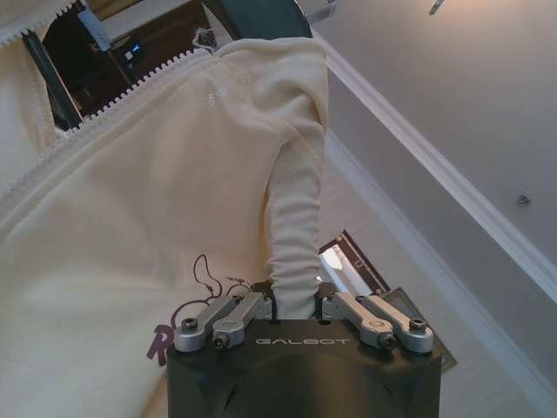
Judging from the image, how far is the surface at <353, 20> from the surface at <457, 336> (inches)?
That's roughly 115.1in.
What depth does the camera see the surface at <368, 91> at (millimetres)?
About 3060mm from the camera.
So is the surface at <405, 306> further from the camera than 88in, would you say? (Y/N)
Y.
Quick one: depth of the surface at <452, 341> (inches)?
Estimated at 122.7in.
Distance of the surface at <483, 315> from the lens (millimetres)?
About 3159mm.
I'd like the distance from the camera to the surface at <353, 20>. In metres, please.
Roughly 2.733m.
